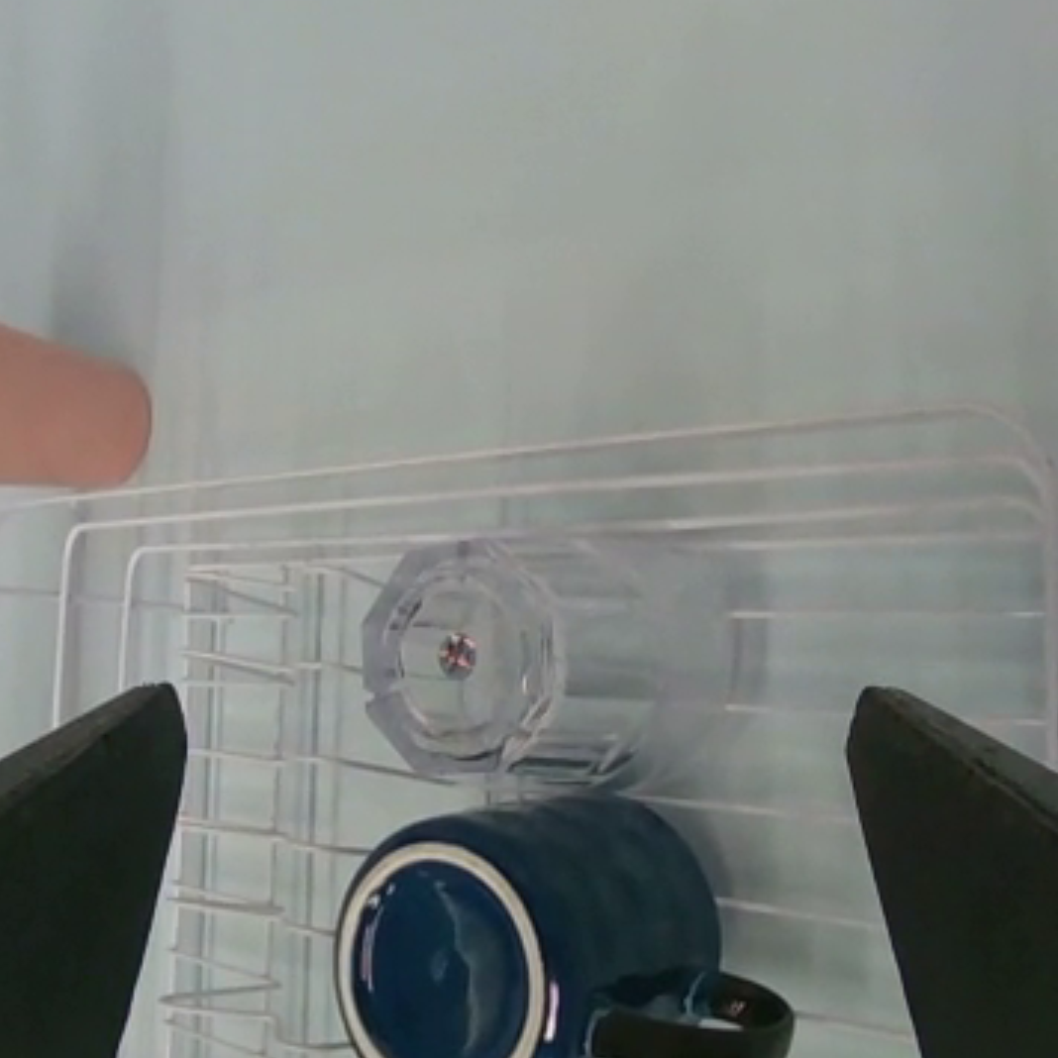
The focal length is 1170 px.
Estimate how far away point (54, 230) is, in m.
0.645
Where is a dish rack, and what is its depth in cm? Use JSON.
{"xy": [904, 542], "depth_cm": 35.2}
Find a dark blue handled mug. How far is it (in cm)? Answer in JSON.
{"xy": [527, 955], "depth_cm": 29.3}
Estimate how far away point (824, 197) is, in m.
0.375
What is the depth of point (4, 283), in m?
0.673
